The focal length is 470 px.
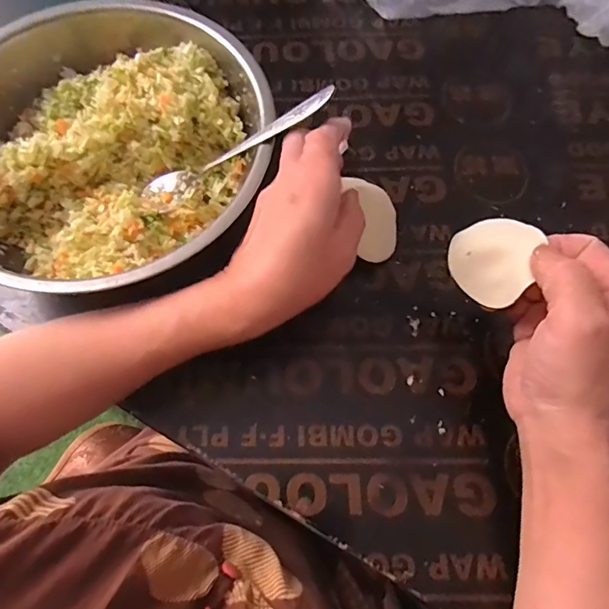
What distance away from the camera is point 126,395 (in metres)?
0.31

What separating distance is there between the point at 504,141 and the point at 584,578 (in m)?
0.34

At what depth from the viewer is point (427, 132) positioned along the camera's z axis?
1.421ft

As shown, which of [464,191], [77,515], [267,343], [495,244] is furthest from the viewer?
[464,191]

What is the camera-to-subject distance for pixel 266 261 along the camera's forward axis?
275 mm

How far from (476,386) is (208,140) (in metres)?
0.28

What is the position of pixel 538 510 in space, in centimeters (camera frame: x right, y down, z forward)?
(13.1, 11.7, 27.4)

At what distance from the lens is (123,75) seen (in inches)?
14.38

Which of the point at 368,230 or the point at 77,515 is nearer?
the point at 77,515

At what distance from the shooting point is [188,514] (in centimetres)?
27.8

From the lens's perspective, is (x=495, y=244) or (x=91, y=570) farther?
(x=495, y=244)

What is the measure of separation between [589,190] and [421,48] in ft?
0.67

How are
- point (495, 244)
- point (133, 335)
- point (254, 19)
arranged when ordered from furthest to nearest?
point (254, 19), point (495, 244), point (133, 335)

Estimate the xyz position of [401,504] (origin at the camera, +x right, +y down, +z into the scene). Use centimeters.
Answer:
(6.4, 13.4, 31.4)

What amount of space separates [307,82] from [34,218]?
0.28m

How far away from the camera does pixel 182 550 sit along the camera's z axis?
0.25m

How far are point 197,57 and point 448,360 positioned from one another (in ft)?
0.98

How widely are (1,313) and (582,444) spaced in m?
0.40

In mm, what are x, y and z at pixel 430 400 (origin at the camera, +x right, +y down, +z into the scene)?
(89, 70, 344)

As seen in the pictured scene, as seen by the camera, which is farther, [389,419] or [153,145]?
[153,145]

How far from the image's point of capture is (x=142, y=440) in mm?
537

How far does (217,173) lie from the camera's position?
0.39 metres

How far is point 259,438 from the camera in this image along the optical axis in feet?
1.07
